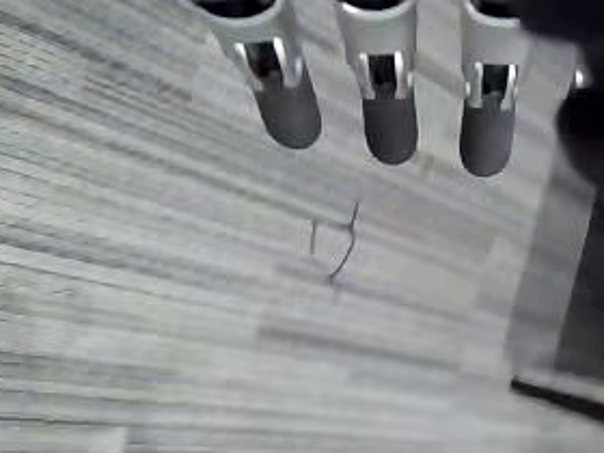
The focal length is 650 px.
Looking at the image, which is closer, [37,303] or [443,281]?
[37,303]

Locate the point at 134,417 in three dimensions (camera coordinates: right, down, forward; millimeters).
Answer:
(-147, 173, 618)

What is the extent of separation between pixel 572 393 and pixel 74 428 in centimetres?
69.2

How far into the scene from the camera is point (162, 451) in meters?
0.631

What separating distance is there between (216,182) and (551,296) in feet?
1.697

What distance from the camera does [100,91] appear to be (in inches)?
23.08

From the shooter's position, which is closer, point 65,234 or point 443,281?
point 65,234

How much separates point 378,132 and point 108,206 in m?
0.436

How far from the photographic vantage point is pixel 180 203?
0.621 meters

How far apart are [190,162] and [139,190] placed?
0.165 ft

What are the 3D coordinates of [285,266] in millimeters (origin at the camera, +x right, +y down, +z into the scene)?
(-15, 41, 673)

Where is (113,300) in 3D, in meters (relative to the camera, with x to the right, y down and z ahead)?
(-0.157, 0.066, 0.603)

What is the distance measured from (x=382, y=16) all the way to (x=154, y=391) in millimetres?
534

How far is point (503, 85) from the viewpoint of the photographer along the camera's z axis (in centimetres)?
17.2

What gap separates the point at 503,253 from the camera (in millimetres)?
829

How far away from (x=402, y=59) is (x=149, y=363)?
50.8 centimetres

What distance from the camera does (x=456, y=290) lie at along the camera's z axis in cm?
79.4

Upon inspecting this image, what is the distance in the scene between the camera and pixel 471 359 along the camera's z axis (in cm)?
82.0

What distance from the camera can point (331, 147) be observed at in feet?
2.239

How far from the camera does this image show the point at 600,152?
7.3 cm
